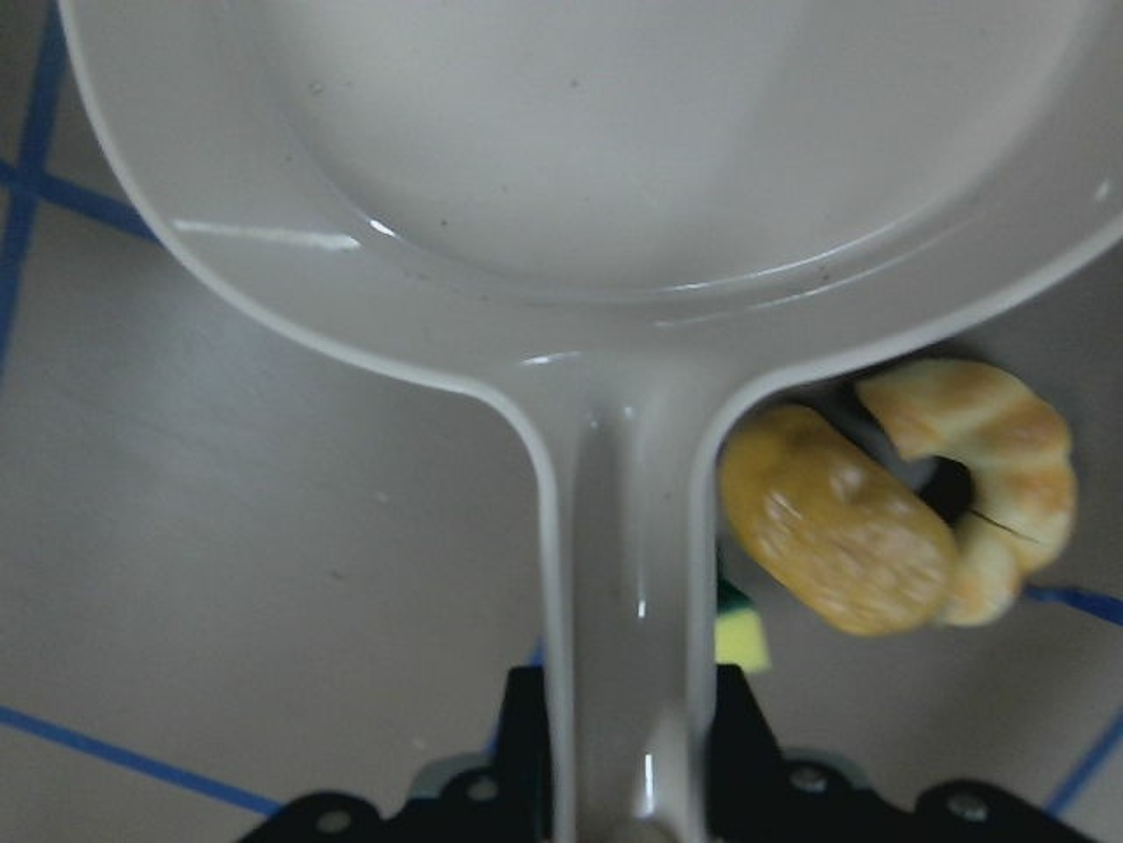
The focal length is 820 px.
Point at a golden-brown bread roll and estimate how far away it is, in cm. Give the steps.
Position in the image: (832, 525)
Opposite edges: (785, 584), (881, 468)
Size in the image = sqrt((881 - 785)^2 + (584 - 468)^2) = 151 px
Physical size: about 5.0 cm
Depth = focal length * physical size / size in the image = 820 * 5.0 / 151 = 27.2 cm
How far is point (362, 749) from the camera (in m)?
0.357
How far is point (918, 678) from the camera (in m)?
0.335
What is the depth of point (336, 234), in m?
0.190
